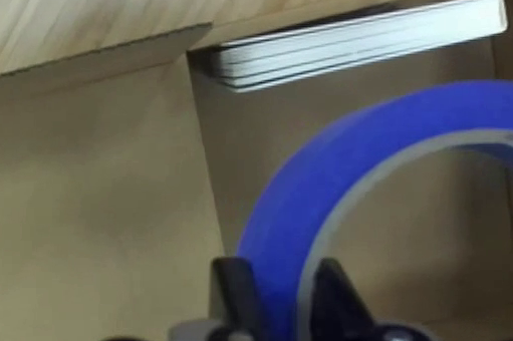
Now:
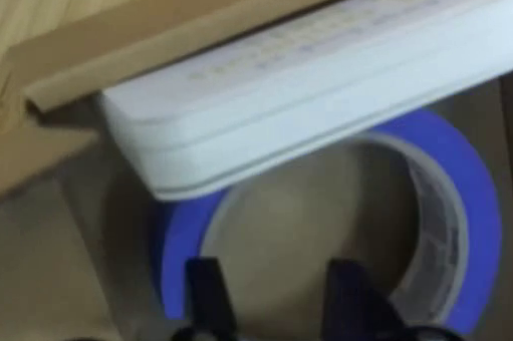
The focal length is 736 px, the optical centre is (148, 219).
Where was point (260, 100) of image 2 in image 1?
[296, 46]
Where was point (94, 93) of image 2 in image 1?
[216, 46]
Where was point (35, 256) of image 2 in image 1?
[174, 123]
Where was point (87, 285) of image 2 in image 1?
[198, 147]
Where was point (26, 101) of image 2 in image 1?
[183, 46]
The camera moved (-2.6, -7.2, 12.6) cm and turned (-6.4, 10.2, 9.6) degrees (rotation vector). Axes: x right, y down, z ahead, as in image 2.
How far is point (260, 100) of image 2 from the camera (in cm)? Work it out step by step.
In image 1: (296, 46)
Lens distortion: small
Without the rotation = (296, 46) rotated by (6.4, -10.2, -9.6) degrees = (128, -52)
Shift in y = -52 - 100 = -152 px
Pixels from centre = -52 - 219 = -271 px
Depth = (focal length · move down - pixels from centre · move ahead) / shift = (736 · (-7.2) - (-271) · 12.6) / (-152) = (-5299.2 - (-3414.6)) / (-152) = -1884.6 / (-152) = 12.4 cm
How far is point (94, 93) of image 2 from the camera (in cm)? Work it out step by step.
In image 1: (216, 46)
Lens distortion: small
Without the rotation = (216, 46) rotated by (6.4, -10.2, -9.6) degrees = (47, -42)
Shift in y = -42 - 93 = -135 px
Pixels from centre = -42 - 219 = -261 px
Depth = (focal length · move down - pixels from centre · move ahead) / shift = (736 · (-7.2) - (-261) · 12.6) / (-135) = (-5299.2 - (-3288.6)) / (-135) = -2010.6 / (-135) = 14.9 cm
